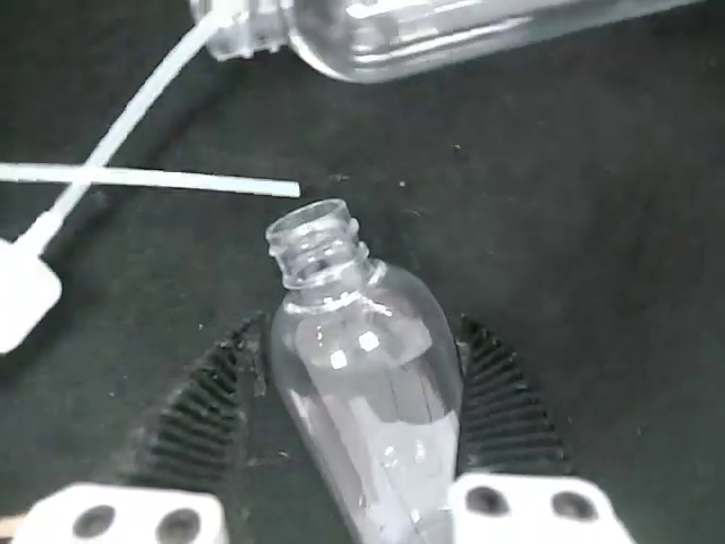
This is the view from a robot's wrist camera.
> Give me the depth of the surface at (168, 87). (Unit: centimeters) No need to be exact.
12 centimeters
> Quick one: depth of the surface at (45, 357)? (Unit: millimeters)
140 millimeters
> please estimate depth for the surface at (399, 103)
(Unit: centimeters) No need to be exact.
13 centimeters
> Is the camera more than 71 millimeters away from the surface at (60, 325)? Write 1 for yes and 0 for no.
1
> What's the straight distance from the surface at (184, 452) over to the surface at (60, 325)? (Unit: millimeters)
71 millimeters
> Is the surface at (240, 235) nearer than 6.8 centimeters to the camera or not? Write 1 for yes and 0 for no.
0
